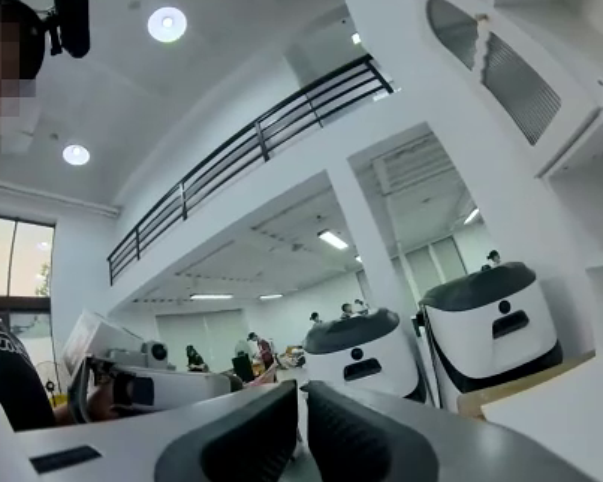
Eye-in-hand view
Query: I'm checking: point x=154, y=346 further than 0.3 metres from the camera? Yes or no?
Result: no
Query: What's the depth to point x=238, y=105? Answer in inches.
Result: 129.4 inches
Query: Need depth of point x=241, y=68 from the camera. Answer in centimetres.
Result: 310.7 centimetres
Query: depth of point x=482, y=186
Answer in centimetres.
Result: 128.3 centimetres
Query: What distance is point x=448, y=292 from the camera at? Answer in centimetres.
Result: 89.2 centimetres
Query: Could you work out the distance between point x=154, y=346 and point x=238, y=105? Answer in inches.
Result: 154.5 inches
